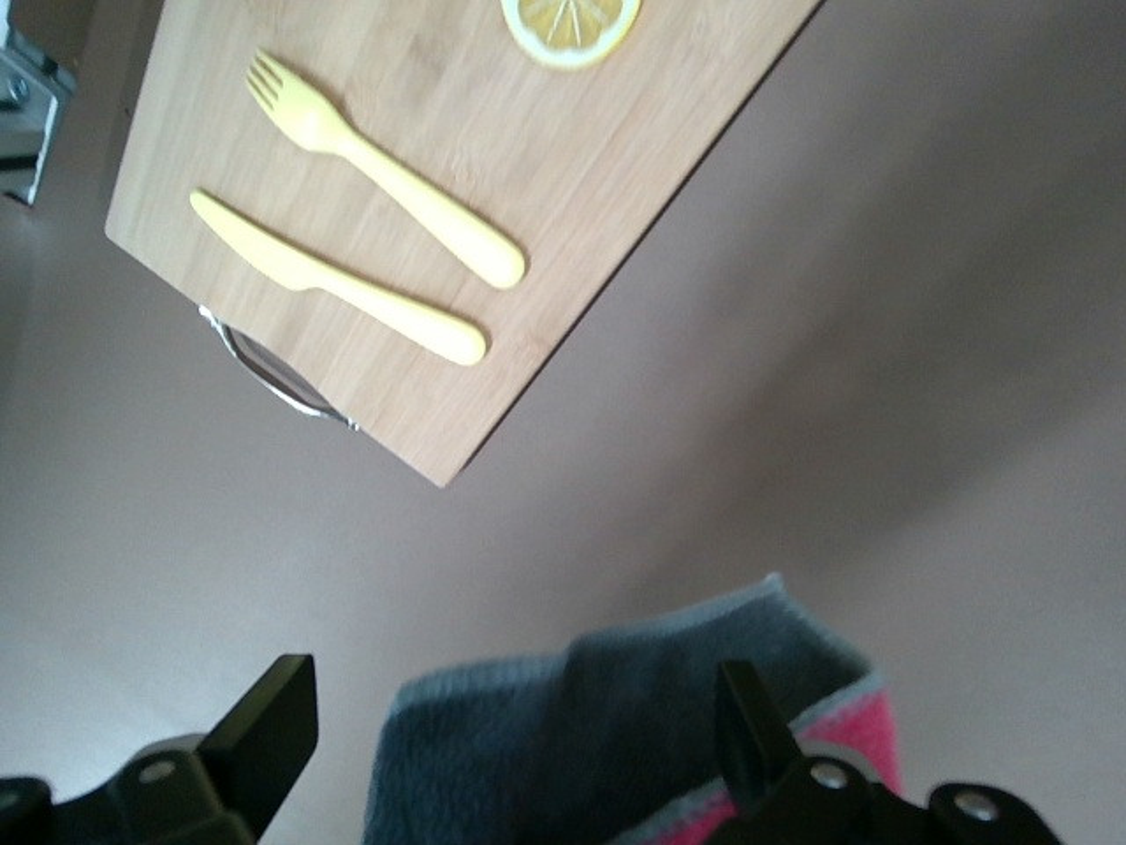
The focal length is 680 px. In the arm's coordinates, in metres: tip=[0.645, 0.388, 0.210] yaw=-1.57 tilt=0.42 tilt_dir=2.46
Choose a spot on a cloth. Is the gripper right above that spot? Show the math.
Cloth: at (565, 747)
Where the gripper would land: (653, 374)
Offset right in the picture: about 0.009 m (measured parallel to the ground, though from here the point appears left of the landing spot)
Offset up in the picture: about -0.028 m
Picture right, in the arm's axes = (cos(yaw), sin(yaw)) = (cos(-1.57), sin(-1.57)) = (0.001, -1.000)
Picture up, in the arm's axes = (-sin(yaw), cos(yaw)) = (1.000, 0.001)
Move = offset right * picture right + offset up * picture up = 0.009 * (0.001, -1.000) + (-0.028) * (1.000, 0.001) = (-0.028, -0.009) m
New position = tip + move = (0.645, 0.388) + (-0.028, -0.009) = (0.617, 0.379) m
Length of the move = sqrt((-0.028)^2 + (-0.009)^2) = 0.029 m
Lined up (within 0.02 m)? 0.029 >= 0.02, so no
